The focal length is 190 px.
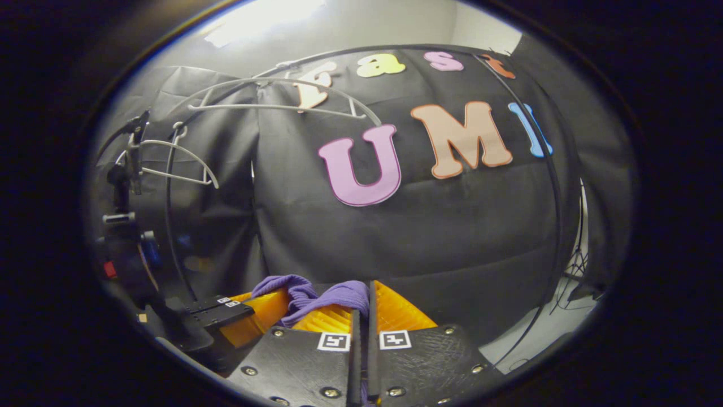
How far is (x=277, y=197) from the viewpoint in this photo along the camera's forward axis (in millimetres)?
669

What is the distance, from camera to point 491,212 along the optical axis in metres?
0.50

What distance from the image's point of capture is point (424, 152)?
55.5 cm

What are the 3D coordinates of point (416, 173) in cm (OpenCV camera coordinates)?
(17.7, -13.1, 56.6)

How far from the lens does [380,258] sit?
577 mm

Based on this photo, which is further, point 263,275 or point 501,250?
point 263,275

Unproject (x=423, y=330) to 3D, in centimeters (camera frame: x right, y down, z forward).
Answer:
(2.8, 6.5, 6.2)

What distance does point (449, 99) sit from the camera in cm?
52.8

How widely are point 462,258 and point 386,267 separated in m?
0.26

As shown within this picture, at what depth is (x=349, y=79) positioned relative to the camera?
2.105 ft

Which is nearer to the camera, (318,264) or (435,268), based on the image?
(435,268)

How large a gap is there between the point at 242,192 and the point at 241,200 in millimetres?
37

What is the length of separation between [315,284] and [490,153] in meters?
0.85

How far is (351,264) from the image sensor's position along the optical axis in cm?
59.4

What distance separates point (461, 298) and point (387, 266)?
12.75 inches

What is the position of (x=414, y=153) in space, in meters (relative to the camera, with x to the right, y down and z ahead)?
(0.175, -0.209, 0.564)

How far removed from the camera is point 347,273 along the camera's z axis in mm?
594

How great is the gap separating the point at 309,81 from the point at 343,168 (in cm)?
63.1

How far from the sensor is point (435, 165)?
54.6 cm

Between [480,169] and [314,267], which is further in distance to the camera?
[314,267]

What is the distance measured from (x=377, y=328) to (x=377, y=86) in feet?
2.80
